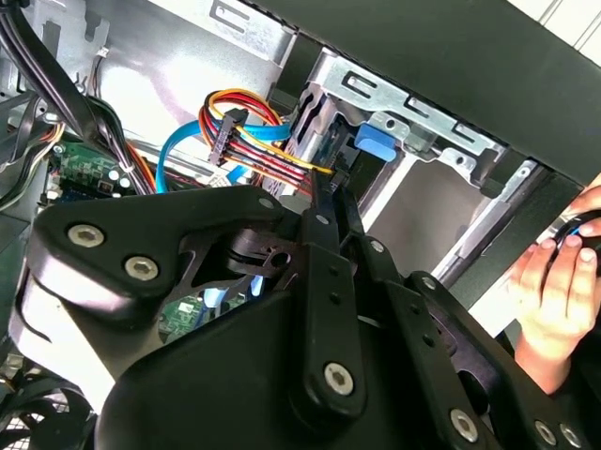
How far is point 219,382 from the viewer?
0.062 m

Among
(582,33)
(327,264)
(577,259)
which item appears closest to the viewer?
(327,264)

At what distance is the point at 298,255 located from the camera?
0.104m

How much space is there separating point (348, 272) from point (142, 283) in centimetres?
5.0

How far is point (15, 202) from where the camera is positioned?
0.313 meters

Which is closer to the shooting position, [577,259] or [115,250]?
[115,250]

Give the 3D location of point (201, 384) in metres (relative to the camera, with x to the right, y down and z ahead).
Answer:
(-0.016, 0.027, 0.060)

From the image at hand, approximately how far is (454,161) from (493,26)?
0.054 meters

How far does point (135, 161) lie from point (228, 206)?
16.3 centimetres

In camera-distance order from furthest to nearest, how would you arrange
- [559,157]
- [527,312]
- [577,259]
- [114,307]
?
1. [527,312]
2. [577,259]
3. [559,157]
4. [114,307]

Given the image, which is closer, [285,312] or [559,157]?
[285,312]

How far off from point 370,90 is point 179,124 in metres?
0.210

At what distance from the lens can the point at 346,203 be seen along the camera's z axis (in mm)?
147

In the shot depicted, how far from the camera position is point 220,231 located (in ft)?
0.317

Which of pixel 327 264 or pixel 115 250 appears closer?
pixel 115 250

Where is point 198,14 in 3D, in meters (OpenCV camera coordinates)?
(-0.031, -0.063, 0.112)

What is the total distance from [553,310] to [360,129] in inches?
13.28

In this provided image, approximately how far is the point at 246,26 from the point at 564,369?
57.4cm

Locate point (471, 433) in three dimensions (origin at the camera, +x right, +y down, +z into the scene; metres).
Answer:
(0.031, 0.038, 0.065)

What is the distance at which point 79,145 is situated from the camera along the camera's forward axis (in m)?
0.285

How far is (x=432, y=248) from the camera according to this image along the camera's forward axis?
21.5 cm

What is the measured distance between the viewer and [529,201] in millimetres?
152

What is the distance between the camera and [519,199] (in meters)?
0.155
